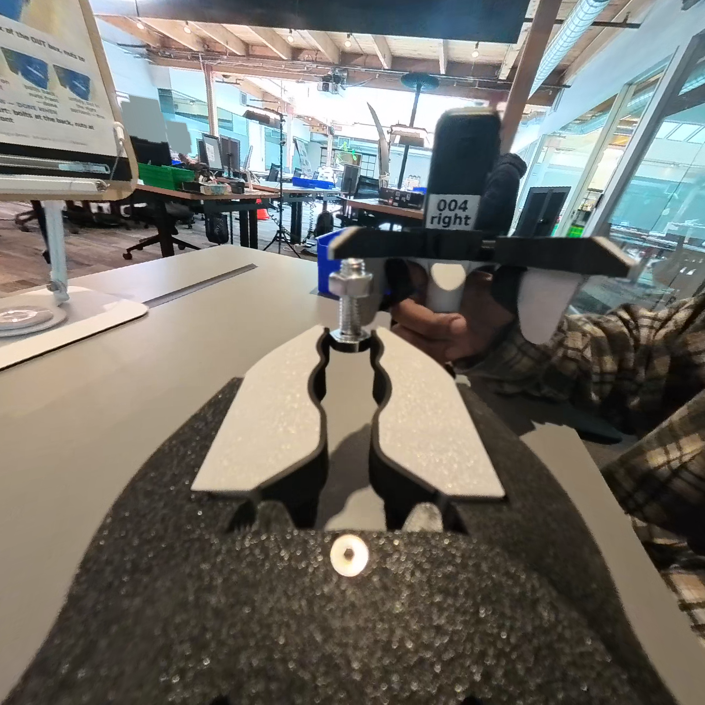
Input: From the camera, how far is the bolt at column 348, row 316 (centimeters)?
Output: Around 12.2 cm.
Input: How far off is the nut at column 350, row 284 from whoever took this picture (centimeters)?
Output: Depth: 11.4 cm.
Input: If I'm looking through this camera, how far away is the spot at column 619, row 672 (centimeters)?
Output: 4.1 cm or so.
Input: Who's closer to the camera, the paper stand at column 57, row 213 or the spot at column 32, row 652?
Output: The closer one is the spot at column 32, row 652.
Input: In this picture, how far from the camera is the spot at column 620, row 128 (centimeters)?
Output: It's 362.9 cm away.
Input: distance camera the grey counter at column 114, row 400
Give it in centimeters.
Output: Looks like 27.0 cm.
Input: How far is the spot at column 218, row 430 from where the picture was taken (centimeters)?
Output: About 7.6 cm from the camera.
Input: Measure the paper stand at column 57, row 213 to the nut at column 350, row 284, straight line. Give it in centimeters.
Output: It comes to 44.4 cm.
